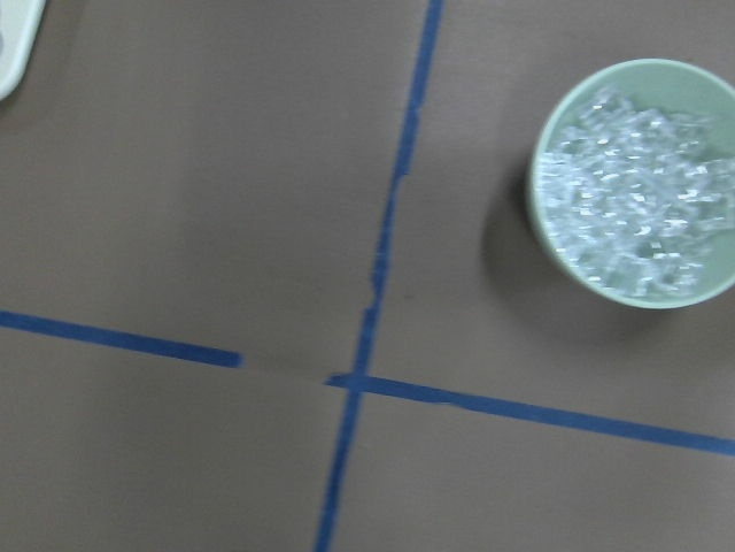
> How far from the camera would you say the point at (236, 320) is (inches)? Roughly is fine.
The depth is 13 in.
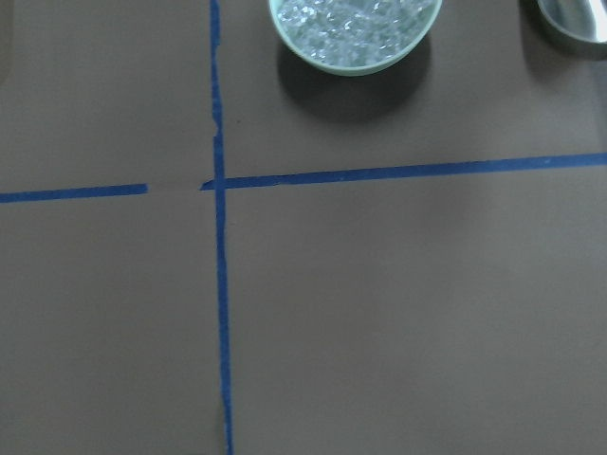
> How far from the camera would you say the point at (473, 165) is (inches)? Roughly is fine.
The depth is 15 in.
